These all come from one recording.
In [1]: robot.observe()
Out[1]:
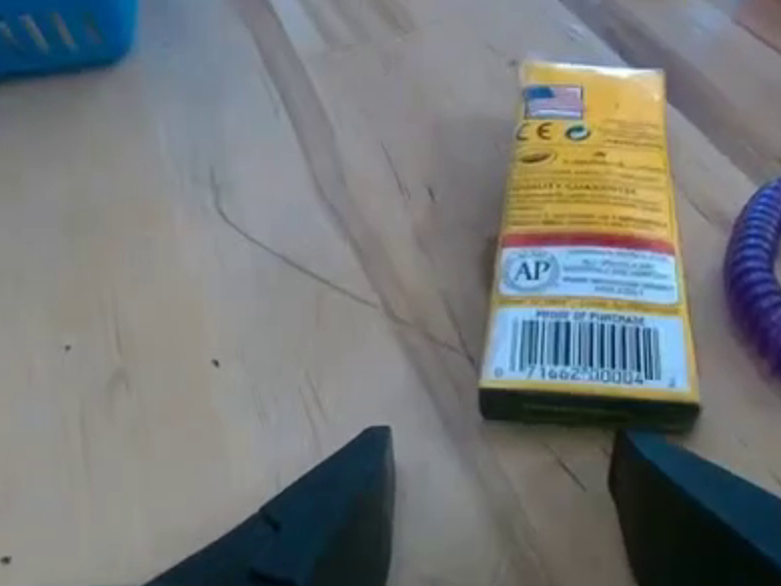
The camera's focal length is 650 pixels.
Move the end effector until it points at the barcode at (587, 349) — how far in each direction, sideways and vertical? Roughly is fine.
Right 1 cm, up 2 cm.
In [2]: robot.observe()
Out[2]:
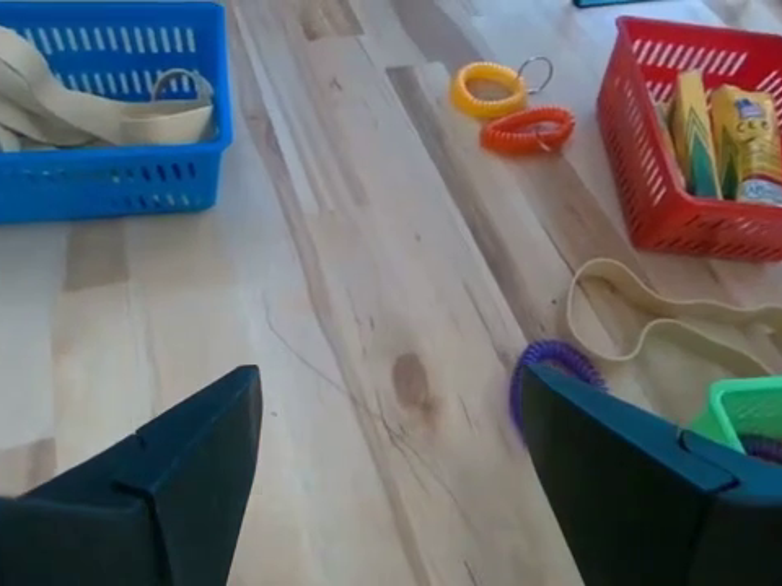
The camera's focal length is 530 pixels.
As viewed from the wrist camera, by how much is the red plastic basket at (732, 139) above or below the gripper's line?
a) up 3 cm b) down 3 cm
a
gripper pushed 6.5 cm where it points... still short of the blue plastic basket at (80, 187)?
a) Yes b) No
a
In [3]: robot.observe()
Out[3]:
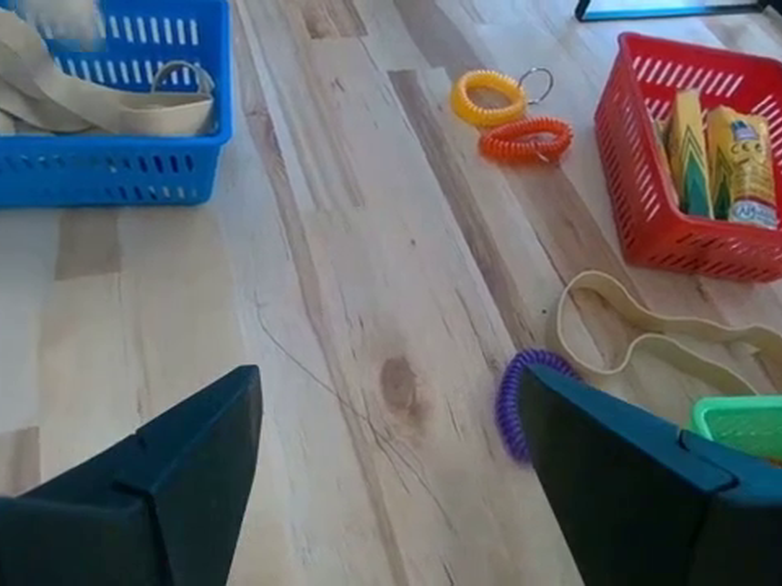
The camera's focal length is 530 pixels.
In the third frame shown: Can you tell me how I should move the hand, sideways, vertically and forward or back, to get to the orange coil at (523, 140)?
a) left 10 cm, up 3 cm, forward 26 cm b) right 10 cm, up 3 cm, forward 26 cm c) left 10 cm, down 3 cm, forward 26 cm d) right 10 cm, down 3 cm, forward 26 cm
b
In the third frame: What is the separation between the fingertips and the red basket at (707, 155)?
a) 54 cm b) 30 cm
b
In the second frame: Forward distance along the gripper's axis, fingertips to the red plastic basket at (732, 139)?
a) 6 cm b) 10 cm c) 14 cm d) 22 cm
d
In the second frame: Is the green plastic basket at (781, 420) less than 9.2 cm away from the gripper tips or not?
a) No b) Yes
a
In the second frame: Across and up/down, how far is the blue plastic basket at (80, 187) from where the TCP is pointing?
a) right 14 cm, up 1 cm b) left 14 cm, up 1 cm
b
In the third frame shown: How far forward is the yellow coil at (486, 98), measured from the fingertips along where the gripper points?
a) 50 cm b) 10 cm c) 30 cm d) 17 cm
c
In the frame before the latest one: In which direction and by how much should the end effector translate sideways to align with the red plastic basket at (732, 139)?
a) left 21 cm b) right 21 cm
b
